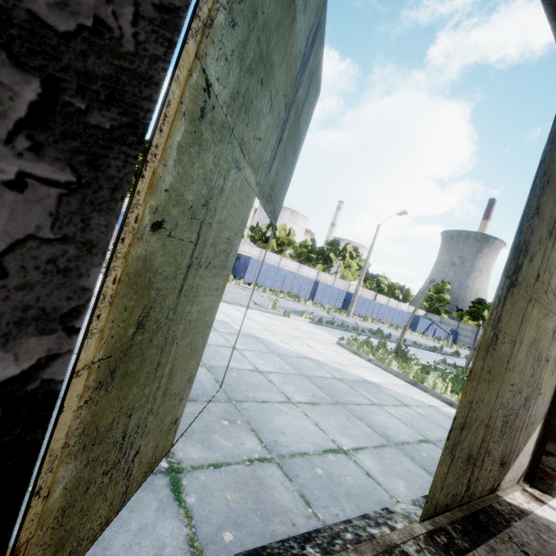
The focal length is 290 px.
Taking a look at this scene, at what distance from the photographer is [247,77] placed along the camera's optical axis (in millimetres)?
1387

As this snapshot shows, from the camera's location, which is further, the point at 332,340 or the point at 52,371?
the point at 332,340

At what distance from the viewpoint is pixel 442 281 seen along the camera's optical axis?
5435 centimetres

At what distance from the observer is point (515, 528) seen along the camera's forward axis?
9.29 feet

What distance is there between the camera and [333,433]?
3697mm

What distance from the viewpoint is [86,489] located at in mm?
1202

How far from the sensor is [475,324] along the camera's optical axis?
50.1m

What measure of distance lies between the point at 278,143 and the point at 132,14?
194 centimetres

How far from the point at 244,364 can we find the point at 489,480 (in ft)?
11.5

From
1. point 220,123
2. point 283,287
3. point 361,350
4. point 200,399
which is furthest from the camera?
point 283,287

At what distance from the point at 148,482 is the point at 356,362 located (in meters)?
7.18

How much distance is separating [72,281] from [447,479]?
3.20m

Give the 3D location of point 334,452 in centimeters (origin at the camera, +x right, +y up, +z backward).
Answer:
(62, -193, -326)

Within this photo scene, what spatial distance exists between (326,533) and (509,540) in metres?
1.81

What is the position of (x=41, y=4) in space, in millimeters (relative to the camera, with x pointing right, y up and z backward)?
(-405, 469, -489)

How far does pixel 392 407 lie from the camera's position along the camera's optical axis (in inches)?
215

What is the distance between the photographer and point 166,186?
3.39 ft

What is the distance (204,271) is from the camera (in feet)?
5.56

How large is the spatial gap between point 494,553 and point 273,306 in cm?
1163

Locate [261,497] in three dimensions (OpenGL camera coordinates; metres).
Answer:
(-0.13, -1.69, -2.28)

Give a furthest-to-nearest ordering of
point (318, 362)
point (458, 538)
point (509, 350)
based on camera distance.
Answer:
point (318, 362), point (509, 350), point (458, 538)

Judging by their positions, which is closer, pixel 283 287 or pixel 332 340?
pixel 332 340

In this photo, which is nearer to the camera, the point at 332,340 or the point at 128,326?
the point at 128,326
